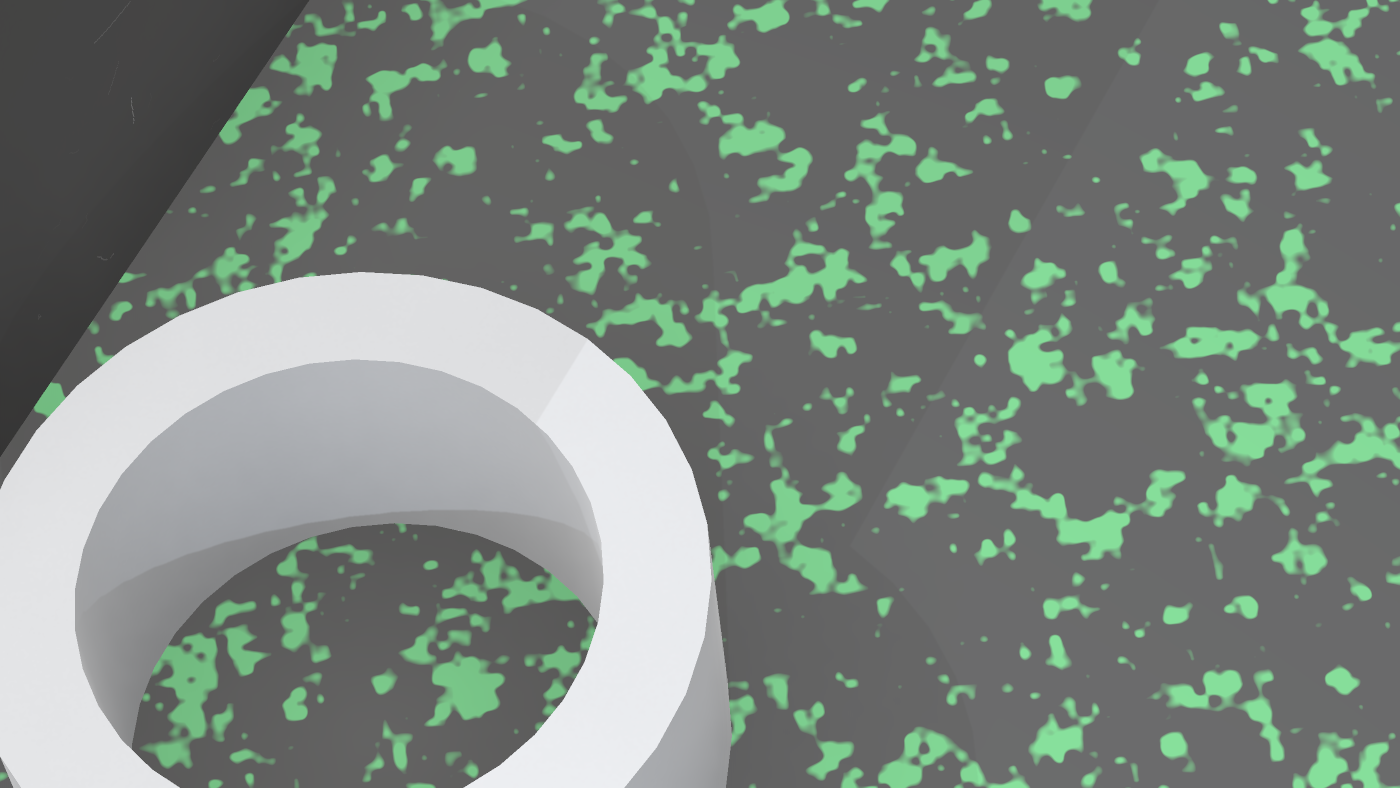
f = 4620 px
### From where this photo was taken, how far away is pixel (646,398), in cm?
I'd estimate 67.2 centimeters.

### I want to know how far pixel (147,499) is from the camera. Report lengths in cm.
Somewhere near 68.2 centimeters.

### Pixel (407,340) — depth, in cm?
It's roughly 68.0 centimeters from the lens.

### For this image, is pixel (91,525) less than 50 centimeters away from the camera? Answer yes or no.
no

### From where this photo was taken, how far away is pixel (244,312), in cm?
Pixel (244,312) sits about 68.4 centimeters away.

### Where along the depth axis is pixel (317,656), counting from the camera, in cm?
About 70.8 centimeters.

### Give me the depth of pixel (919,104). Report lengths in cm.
The depth is 75.5 centimeters.

